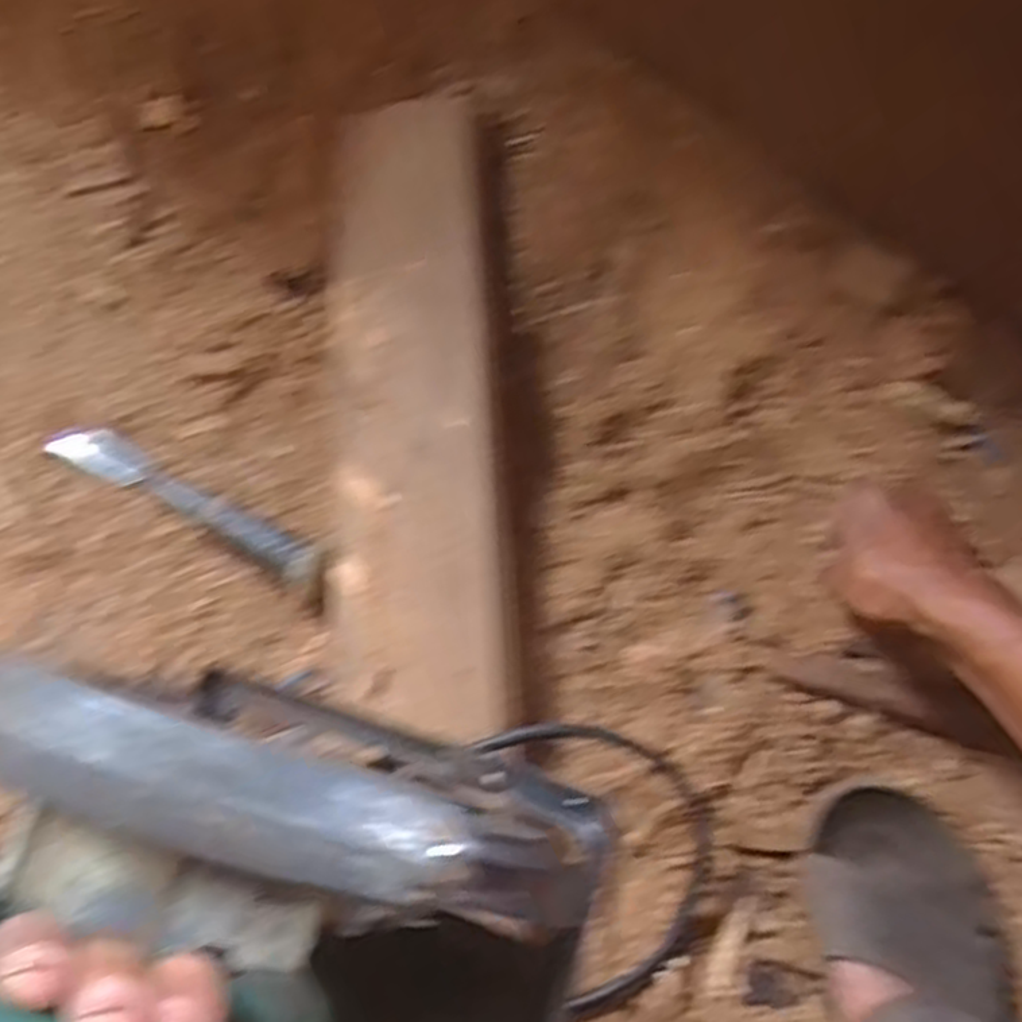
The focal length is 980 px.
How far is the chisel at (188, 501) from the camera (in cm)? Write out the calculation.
Edge pixels: (61, 432), (311, 564)
Real size ≈ 19.8 cm
Apparent size = √((311 − 61)² + (564 − 432)²) = 283 px
Depth = focal length × real size ÷ apparent size = 980 × 19.8 ÷ 283 = 68.6 cm
